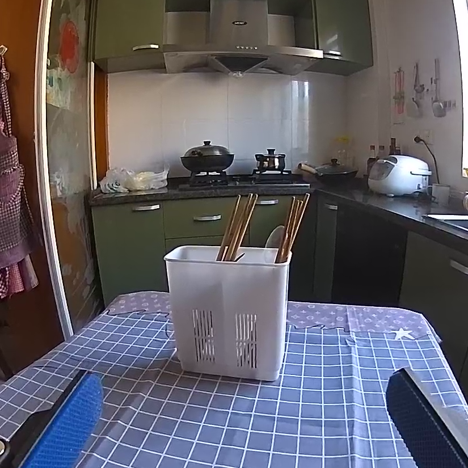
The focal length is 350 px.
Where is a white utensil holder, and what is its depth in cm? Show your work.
Location: (229, 311)
Edges: (170, 309), (285, 315)
Apparent size = √((285 − 170)² + (315 − 309)²) = 115 px
True size ≈ 13.9 cm
Depth = focal length × true size ÷ apparent size = 350 × 13.9 ÷ 115 = 42.3 cm
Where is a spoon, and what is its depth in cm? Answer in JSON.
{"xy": [275, 237], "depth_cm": 42.6}
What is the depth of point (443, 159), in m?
1.522
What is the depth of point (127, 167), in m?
2.213
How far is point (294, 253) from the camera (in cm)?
204.3
